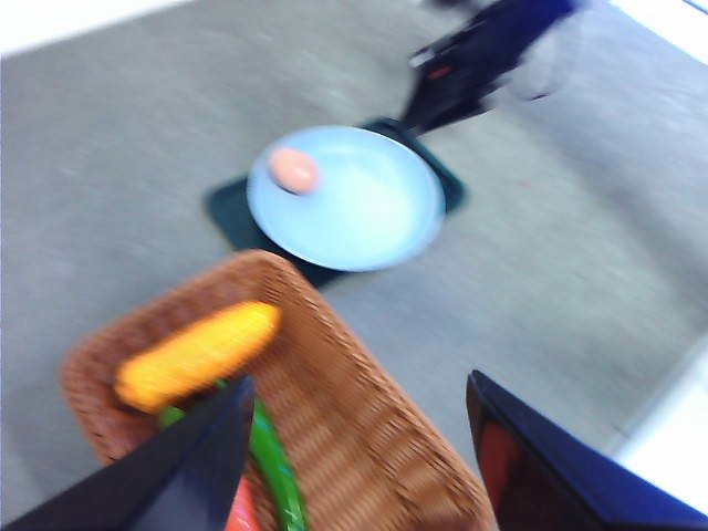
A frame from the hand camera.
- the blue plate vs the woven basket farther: The blue plate
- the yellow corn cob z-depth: 16 in
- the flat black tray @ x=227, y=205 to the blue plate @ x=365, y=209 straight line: 6 in
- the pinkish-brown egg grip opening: 2 in
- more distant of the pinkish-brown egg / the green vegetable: The pinkish-brown egg
